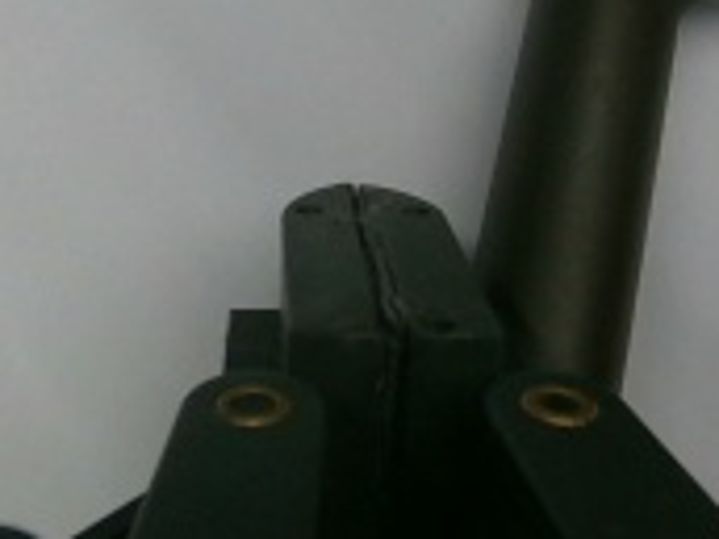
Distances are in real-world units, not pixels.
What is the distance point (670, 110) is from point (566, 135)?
0.03 meters

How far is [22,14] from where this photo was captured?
0.381 ft

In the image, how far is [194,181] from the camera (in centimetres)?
11.5

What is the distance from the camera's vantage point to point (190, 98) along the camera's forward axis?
0.12m

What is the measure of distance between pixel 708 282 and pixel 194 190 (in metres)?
0.07

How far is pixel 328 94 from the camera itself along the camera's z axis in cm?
12.0

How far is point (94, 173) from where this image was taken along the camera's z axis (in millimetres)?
113

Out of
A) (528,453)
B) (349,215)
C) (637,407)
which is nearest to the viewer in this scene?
(528,453)

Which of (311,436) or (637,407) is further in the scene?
(637,407)

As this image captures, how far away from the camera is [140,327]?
0.11 m

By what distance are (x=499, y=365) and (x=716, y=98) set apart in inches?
2.85

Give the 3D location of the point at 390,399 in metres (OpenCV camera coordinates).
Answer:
(0.002, 0.011, 0.076)

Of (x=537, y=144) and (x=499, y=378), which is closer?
(x=499, y=378)

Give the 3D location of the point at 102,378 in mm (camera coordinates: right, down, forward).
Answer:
(-31, 13, 108)

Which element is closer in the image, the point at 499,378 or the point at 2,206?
the point at 499,378

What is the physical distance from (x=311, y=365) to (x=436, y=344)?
0.034ft

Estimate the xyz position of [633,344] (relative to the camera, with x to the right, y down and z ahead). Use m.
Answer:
(0.034, 0.009, 0.119)

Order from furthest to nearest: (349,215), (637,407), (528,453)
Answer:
(637,407)
(349,215)
(528,453)

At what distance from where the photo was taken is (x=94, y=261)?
4.37 inches

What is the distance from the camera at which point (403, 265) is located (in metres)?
0.08

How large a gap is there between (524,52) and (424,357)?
0.06 metres

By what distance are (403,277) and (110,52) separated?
2.36 inches

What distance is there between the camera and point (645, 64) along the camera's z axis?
4.33 inches
